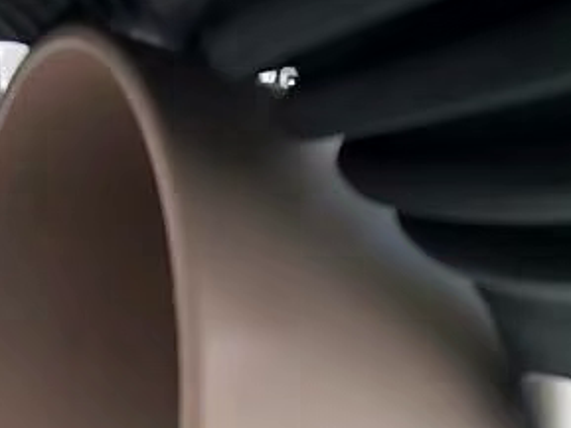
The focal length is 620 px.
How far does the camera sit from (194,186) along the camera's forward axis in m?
0.066

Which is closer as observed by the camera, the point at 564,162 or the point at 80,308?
the point at 564,162

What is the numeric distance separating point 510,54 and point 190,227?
31mm

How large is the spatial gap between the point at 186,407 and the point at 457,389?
0.120ft

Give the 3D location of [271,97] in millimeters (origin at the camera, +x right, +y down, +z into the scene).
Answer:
(-2, -14, 81)

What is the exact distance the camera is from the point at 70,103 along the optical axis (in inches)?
3.89

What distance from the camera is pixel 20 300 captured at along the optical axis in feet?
0.393

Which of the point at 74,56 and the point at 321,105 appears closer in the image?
the point at 321,105

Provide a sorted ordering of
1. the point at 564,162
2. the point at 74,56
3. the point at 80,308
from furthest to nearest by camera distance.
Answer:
the point at 80,308 → the point at 74,56 → the point at 564,162

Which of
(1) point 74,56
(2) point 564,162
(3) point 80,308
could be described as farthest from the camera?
(3) point 80,308

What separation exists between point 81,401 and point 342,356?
78mm

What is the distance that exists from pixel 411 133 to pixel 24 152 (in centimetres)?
7.1

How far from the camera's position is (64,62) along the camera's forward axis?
0.287 feet

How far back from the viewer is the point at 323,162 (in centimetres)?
7.8

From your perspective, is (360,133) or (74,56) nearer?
(360,133)

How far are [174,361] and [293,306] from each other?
70mm

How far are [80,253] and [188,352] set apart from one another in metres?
0.070

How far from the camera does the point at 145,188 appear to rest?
0.120m

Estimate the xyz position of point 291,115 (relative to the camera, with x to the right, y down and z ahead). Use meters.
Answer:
(0.000, -0.010, 0.067)

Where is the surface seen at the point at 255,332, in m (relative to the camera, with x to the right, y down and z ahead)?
(-0.003, 0.012, 0.064)

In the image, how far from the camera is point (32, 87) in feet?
0.307

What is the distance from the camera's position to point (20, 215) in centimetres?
11.5

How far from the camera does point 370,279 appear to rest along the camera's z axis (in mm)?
75
